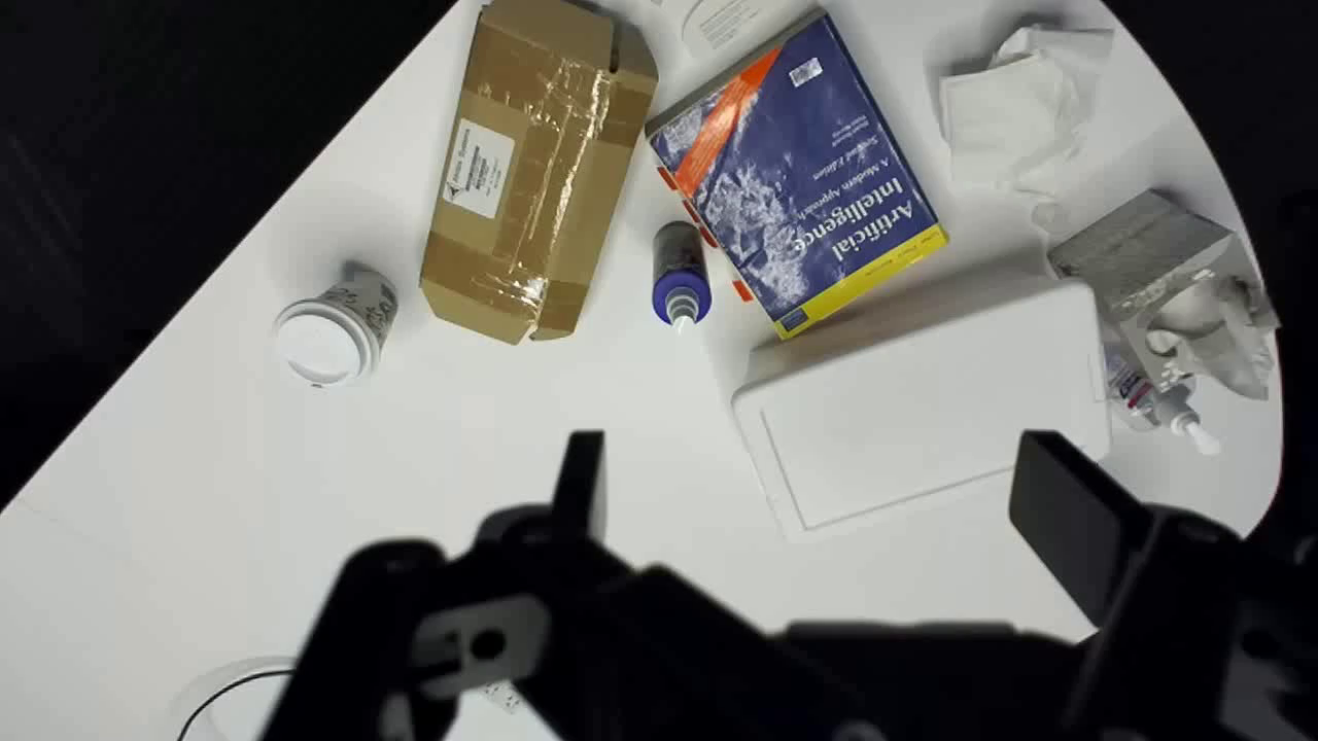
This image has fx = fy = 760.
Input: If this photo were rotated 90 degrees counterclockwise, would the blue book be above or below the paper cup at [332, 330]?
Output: Above
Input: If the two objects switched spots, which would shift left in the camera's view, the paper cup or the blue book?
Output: The blue book
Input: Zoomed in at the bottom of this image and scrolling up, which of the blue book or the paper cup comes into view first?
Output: The paper cup
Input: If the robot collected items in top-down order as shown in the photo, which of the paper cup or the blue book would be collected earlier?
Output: The blue book
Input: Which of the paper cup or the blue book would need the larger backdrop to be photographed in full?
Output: The blue book
